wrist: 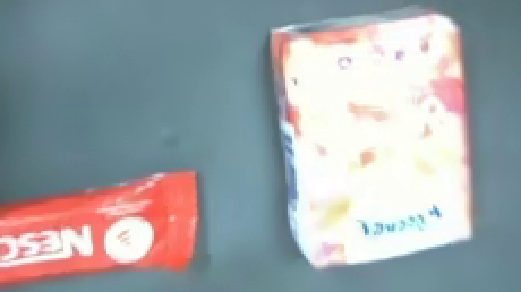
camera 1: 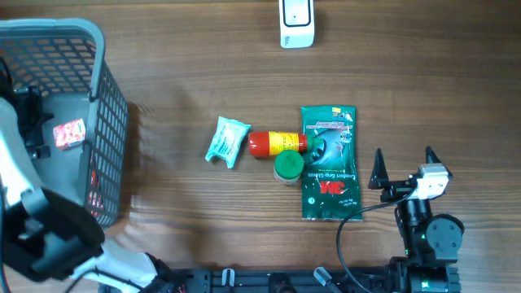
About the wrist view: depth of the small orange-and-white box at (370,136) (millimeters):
227
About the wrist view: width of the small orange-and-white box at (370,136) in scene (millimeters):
58
